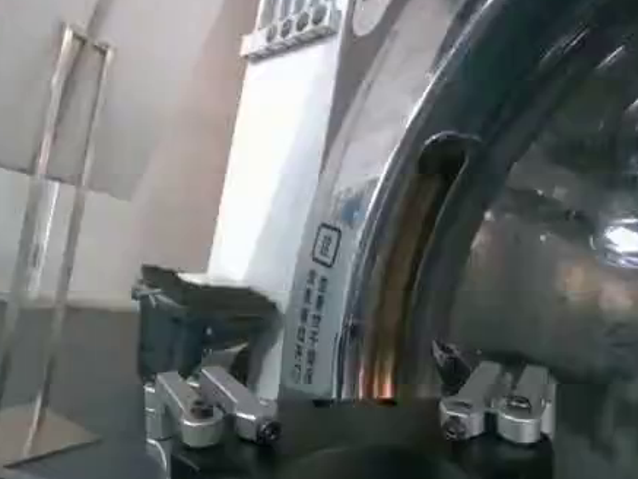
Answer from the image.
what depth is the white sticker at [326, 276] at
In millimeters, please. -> 270 mm.
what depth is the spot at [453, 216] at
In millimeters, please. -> 265 mm.
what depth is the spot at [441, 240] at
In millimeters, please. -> 267 mm.
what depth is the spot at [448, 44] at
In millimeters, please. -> 231 mm.
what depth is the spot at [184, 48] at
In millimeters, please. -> 1447 mm.
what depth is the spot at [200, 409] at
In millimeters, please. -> 146 mm.
